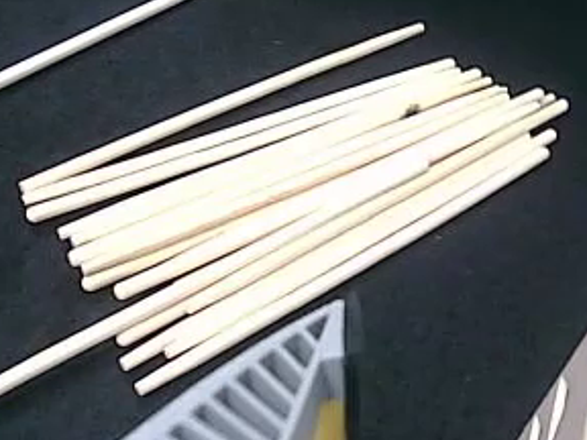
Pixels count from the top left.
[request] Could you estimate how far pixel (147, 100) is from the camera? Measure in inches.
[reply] around 16.0 in
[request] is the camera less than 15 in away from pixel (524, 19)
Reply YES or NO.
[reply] NO
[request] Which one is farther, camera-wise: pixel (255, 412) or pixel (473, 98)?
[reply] pixel (473, 98)
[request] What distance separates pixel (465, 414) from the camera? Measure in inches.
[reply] around 12.7 in
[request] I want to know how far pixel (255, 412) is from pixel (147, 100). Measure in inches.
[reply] around 12.3 in
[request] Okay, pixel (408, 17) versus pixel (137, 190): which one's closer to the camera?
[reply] pixel (137, 190)
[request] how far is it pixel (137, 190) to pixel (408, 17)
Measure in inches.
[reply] around 6.8 in
